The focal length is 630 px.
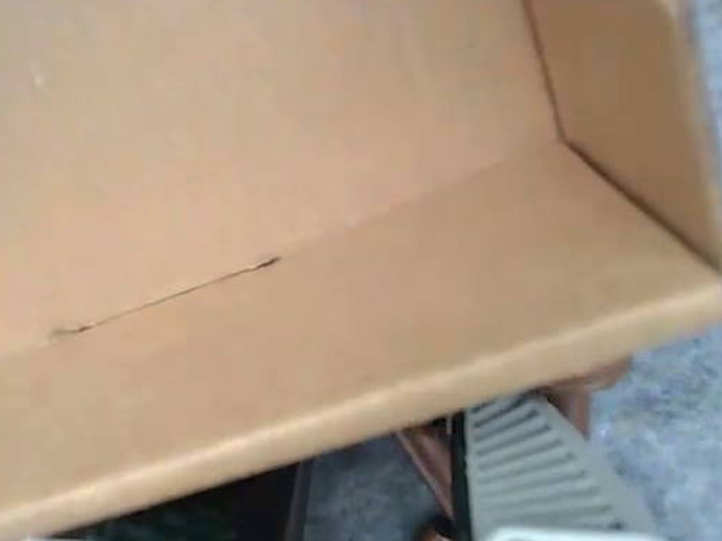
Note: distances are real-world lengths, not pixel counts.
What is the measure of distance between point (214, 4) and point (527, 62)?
0.150 feet

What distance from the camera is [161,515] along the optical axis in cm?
8.6

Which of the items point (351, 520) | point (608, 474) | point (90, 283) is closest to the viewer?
point (608, 474)

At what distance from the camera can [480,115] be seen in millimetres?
96

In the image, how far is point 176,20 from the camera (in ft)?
0.30

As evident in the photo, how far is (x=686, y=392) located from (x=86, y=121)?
11.4 centimetres

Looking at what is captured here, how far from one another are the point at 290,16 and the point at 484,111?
0.03 m

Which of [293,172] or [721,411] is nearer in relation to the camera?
[293,172]

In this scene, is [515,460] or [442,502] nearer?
[515,460]

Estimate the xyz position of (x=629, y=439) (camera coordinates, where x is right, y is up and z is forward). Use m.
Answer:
(0.052, -0.032, 0.124)

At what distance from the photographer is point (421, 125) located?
96 mm

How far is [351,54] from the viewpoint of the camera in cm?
9.3

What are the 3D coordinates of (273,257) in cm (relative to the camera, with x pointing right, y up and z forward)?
(-1.5, 0.2, 10.5)

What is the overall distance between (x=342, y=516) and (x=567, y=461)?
0.06 metres

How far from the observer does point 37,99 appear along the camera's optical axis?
97 mm

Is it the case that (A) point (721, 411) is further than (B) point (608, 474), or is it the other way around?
(A) point (721, 411)

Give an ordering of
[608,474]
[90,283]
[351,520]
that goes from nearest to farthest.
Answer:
[608,474] < [90,283] < [351,520]

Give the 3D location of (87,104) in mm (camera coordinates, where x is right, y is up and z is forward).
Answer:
(-42, 25, 97)

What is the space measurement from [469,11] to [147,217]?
59 millimetres

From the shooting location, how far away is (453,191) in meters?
0.10

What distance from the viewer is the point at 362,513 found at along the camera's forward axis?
0.14m

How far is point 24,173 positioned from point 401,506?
96 mm

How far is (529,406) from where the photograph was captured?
0.337 ft
